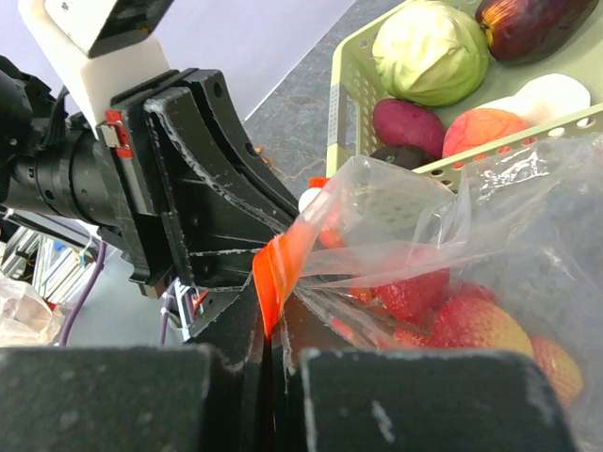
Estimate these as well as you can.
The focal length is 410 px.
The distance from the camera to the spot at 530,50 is 34.5 cm.
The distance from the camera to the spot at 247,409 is 5.1 cm.
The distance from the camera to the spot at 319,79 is 58.4 cm.
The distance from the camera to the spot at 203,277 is 20.8 cm.
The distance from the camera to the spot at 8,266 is 110.8 cm.
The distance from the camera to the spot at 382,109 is 40.1 cm.
